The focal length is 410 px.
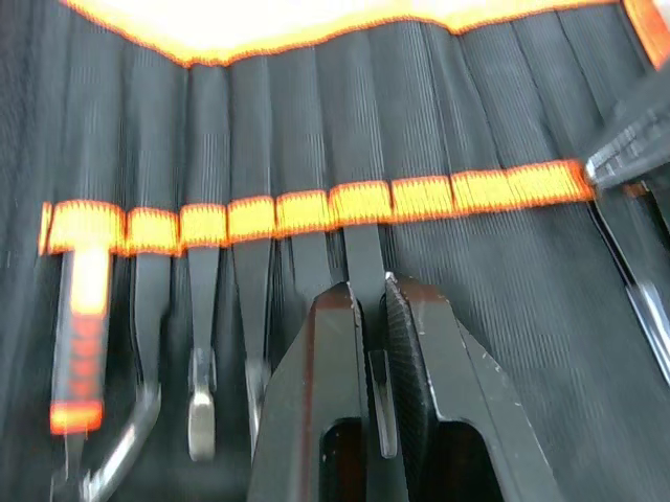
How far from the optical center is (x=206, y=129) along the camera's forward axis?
4.71 inches

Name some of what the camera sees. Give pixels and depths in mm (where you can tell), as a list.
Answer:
- slim black tweezer (384, 419)
- orange handle (77, 344): 90 mm
- orange strip (418, 195): 106 mm

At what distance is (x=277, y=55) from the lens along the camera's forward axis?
0.131 meters

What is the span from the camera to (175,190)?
0.373ft

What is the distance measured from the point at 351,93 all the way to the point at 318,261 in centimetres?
5.1

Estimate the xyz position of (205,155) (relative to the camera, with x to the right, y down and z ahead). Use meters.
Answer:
(-0.037, -0.027, 0.116)

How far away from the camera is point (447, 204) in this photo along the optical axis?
4.14 inches

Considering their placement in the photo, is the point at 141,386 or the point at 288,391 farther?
the point at 141,386

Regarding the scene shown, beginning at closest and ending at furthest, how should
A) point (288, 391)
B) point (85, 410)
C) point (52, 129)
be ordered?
point (288, 391), point (85, 410), point (52, 129)

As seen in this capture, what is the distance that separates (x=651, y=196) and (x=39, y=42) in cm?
16.9

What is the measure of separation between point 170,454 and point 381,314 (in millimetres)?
58

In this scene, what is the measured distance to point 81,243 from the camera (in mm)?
98

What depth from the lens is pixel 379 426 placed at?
8.8 cm

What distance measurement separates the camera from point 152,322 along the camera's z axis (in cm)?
10.0

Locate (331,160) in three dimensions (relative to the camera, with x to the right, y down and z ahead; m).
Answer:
(-0.001, -0.025, 0.113)

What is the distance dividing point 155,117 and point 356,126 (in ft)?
0.191

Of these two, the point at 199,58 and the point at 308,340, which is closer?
the point at 308,340

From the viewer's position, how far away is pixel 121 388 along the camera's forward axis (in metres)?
0.097
